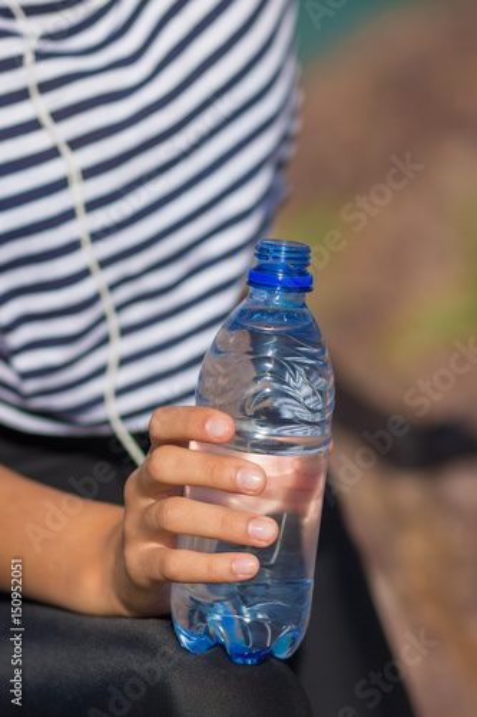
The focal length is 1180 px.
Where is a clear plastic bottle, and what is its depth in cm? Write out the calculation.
Pixel: (278, 440)
Opposite edges: (247, 661), (287, 243)
Size in the image = √((287 - 247)² + (661 - 243)²) = 420 px
Actual size ≈ 21.0 cm
Depth = focal length · actual size / size in the image = 1180 · 21.0 / 420 = 59.0 cm
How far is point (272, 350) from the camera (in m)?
0.591
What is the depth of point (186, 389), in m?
0.781
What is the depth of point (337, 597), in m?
0.676
